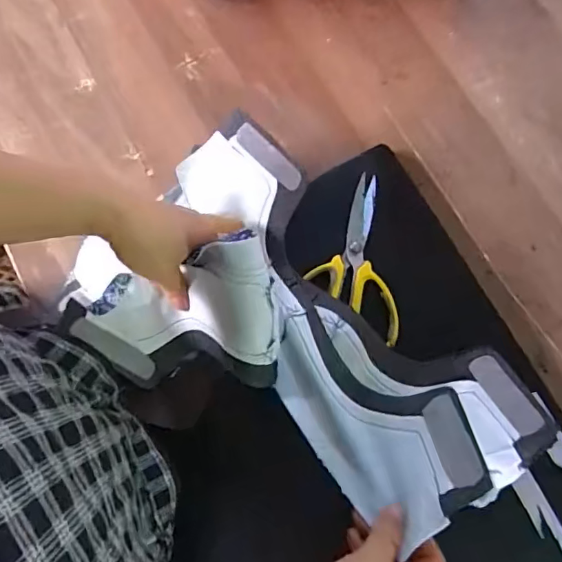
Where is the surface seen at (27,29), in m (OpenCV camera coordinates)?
(-0.289, -0.286, 0.588)

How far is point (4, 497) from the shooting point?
0.510ft

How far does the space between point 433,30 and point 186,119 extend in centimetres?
29.0

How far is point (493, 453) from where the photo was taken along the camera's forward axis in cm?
44.3

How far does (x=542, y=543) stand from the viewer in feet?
1.45

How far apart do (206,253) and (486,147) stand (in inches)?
13.01

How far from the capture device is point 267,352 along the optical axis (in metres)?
0.40

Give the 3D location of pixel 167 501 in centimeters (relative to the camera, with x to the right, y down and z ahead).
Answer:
(-8.2, 15.9, 37.1)

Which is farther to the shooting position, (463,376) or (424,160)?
(424,160)

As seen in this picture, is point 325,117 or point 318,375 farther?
point 325,117

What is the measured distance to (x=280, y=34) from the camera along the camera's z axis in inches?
22.72

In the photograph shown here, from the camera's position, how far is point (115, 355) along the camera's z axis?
418mm

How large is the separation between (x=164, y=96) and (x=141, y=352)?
291 mm

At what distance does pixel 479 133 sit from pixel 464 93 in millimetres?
51

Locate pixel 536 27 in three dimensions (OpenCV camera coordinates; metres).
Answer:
(0.286, -0.284, 0.576)

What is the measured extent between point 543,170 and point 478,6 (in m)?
0.20

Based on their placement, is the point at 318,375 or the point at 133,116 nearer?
the point at 318,375

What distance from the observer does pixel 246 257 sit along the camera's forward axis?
1.217 feet

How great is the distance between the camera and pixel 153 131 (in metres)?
0.56

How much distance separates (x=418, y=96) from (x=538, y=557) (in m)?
0.46

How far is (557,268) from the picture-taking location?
1.683 ft
